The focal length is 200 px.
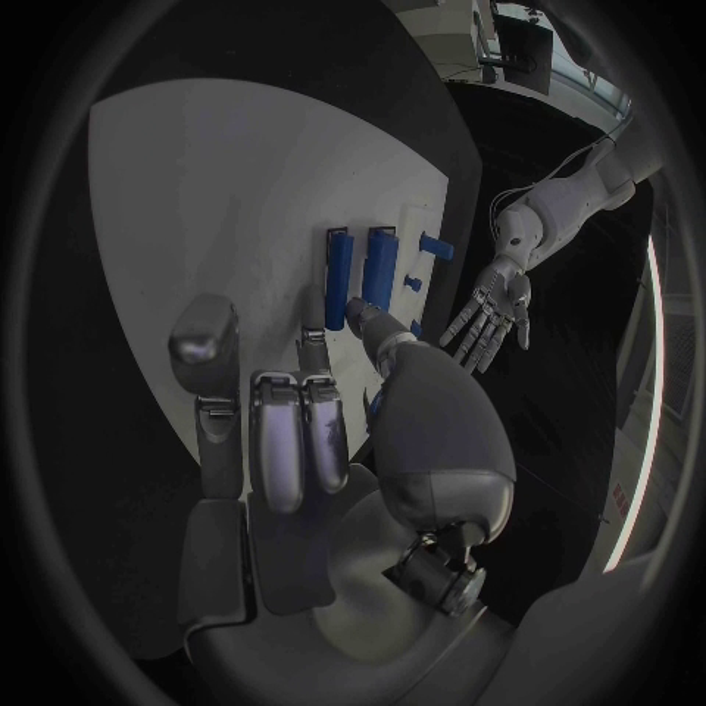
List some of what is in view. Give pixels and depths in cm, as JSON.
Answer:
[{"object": "narrow bar", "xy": [340, 278], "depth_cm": 15.0}]

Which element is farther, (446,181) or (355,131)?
(446,181)

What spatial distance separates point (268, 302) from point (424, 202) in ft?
0.823

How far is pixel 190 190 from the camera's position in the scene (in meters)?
0.068

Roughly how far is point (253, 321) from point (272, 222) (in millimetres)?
55

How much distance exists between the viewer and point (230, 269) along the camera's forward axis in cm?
10.2

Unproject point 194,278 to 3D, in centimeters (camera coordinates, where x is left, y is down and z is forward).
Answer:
(8.5, -3.1, 8.7)

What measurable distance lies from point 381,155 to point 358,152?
0.115 ft

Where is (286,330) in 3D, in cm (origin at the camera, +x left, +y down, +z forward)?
(5.1, -1.3, 15.3)

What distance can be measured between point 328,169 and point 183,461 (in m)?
0.215

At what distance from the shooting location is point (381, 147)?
0.151 m

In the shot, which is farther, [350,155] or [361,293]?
[361,293]

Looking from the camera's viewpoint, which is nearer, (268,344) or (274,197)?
(274,197)

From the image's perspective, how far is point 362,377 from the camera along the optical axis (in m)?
0.290

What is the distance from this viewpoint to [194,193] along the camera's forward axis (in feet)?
0.231

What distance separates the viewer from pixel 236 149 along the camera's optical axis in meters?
0.076

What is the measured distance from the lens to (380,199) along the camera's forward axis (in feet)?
0.579

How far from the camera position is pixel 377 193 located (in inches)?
6.73
